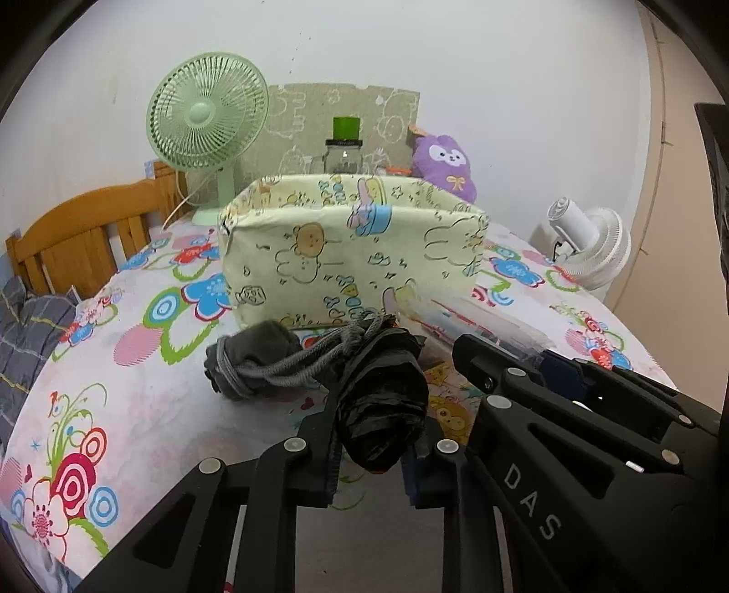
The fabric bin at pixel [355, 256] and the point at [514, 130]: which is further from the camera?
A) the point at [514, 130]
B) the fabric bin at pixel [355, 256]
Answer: A)
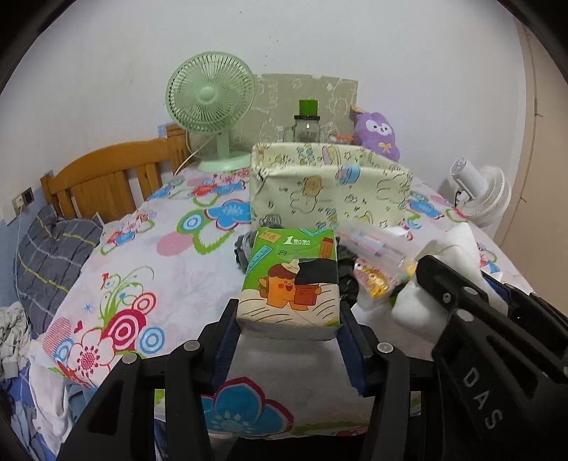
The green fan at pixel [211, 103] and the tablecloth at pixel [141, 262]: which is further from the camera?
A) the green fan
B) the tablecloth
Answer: A)
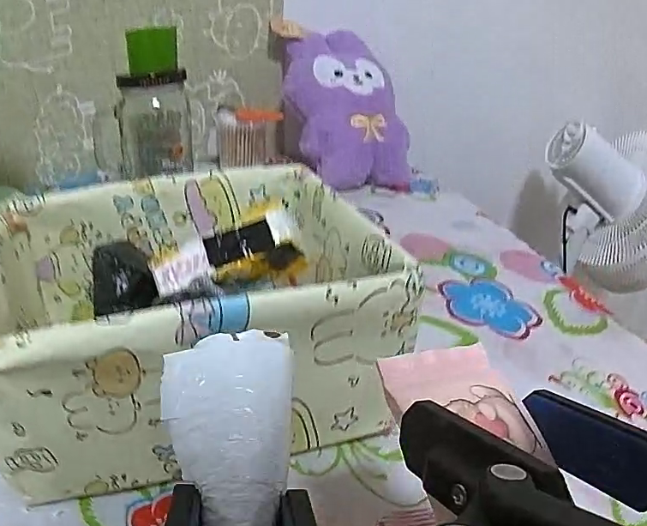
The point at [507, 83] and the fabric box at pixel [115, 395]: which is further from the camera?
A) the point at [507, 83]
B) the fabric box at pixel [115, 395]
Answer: A)
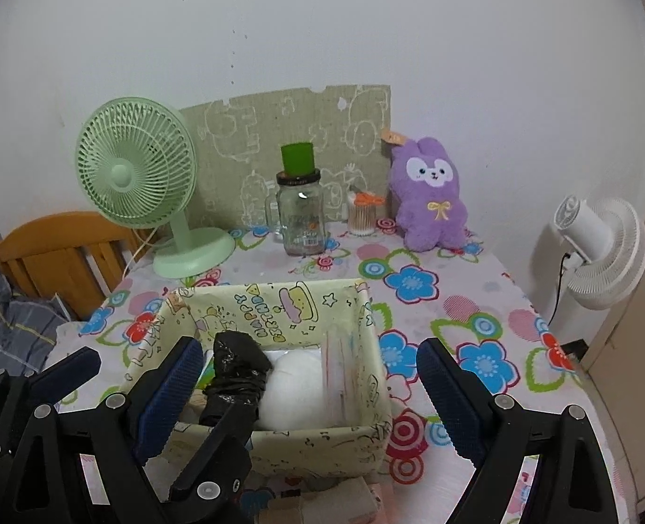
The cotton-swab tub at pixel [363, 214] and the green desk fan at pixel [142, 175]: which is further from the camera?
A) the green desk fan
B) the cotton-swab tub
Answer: B)
